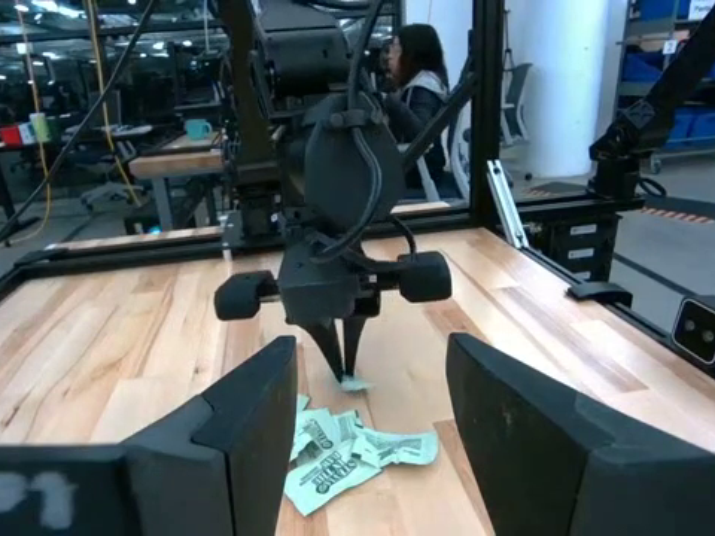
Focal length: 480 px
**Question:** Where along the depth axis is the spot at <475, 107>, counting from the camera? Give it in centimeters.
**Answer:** I'd estimate 79.2cm.

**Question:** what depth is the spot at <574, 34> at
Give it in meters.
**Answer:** 4.084m from the camera.

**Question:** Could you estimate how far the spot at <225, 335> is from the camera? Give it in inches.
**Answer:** Somewhere near 20.3in.

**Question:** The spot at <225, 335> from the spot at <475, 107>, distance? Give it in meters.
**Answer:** The distance is about 0.546m.

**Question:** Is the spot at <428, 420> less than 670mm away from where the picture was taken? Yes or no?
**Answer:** Yes.

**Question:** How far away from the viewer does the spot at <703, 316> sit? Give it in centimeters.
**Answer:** 41.6cm or so.

